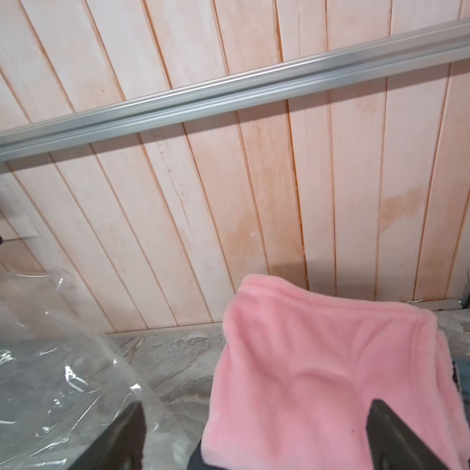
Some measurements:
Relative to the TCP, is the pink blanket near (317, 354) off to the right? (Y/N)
Y

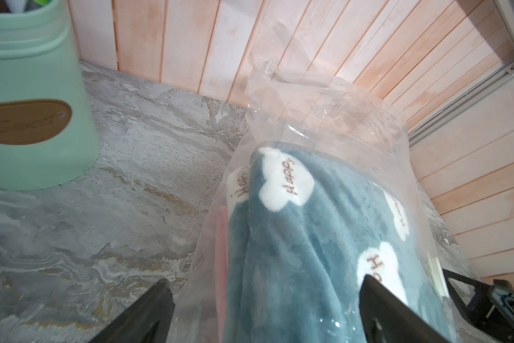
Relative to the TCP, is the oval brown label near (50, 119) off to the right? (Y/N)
N

